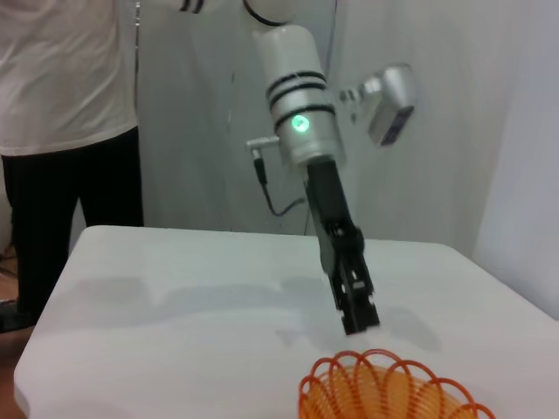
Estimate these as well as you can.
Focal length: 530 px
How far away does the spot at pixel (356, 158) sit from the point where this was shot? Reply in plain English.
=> Relative to the camera, the spot at pixel (356, 158) sits at a depth of 1.48 meters.
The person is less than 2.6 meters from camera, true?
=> yes
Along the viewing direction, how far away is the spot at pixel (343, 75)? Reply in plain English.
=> The spot at pixel (343, 75) sits 1.62 meters from the camera.
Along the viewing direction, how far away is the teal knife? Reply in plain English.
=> I'd need a view that shows the teal knife, and this one doesn't.
